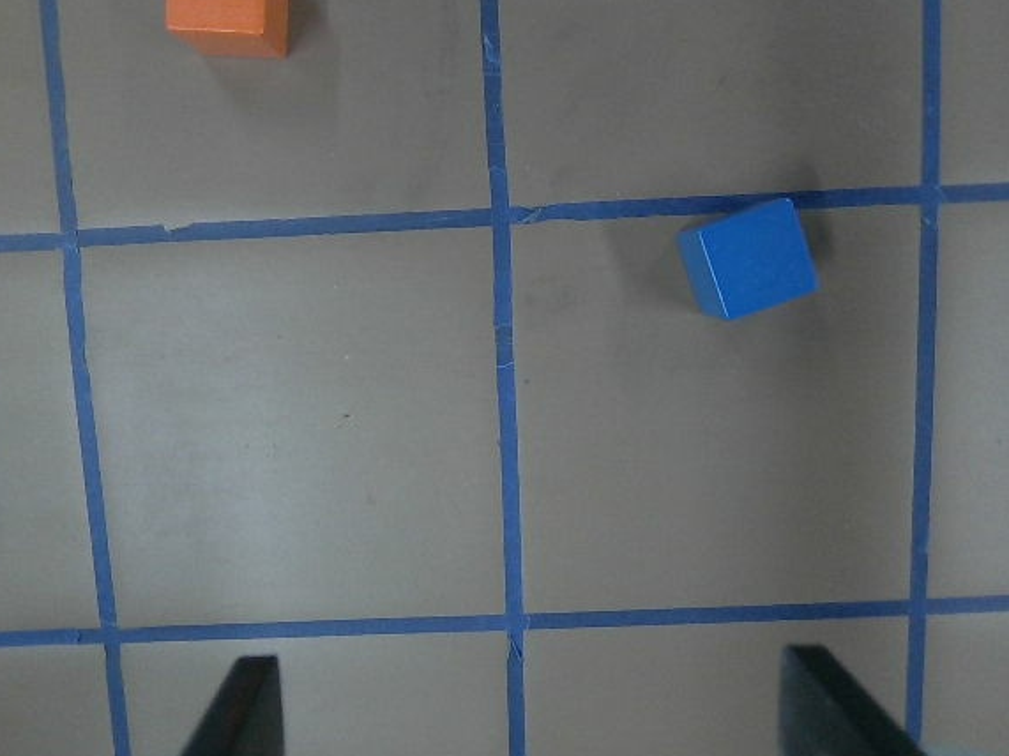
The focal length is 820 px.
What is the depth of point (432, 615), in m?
0.490
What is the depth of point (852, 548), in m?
0.478
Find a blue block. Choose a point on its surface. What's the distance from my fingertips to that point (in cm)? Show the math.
Where the fingertips would meet: at (527, 674), depth: about 16.0 cm
Blue block: at (750, 265), depth: about 41.0 cm
Ahead = object depth - fingertip depth = 41.0 - 16.0 = 25.0 cm
Right of the fingertips: about 12.9 cm
Down from the fingertips: about -11.1 cm
Total distance = sqrt(ahead^2 + right^2 + down^2) = sqrt(25.0^2 + 12.9^2 + (-11.1)^2) = 30.2 cm
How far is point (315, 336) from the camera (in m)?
0.470
